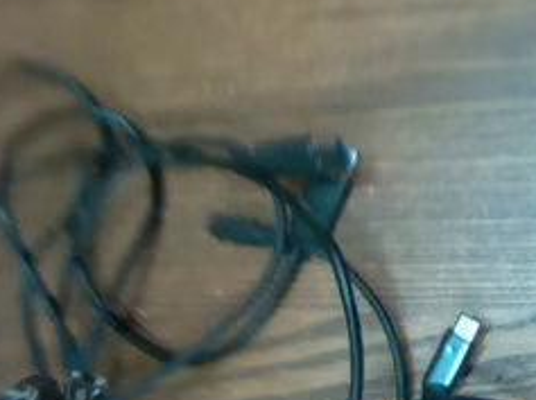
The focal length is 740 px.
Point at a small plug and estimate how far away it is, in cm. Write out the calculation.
Position in the image: (451, 364)
Opposite edges: (433, 399), (473, 318)
Apparent size = sqrt((473 - 433)**2 + (399 - 318)**2) = 90 px
Real size ~ 3.1 cm
Distance from the camera = focal length * real size / apparent size = 740 * 3.1 / 90 = 25.5 cm
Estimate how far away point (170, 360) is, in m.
0.292
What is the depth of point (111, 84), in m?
0.331
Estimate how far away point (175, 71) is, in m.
0.321
